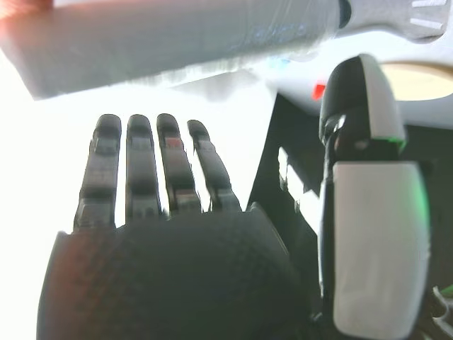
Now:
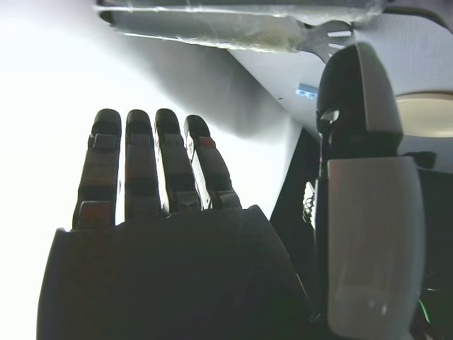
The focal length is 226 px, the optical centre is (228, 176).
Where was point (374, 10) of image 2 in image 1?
[330, 40]
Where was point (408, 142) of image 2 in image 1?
hidden
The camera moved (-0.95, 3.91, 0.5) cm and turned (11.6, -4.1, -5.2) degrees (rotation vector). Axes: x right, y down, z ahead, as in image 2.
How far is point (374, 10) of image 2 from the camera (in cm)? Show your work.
In image 1: (330, 40)
Lens distortion: too large to triangulate
Estimated depth ≈ 9.5 cm
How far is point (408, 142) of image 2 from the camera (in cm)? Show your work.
In image 1: hidden, so can't triangulate
Estimated depth ≈ 45.3 cm
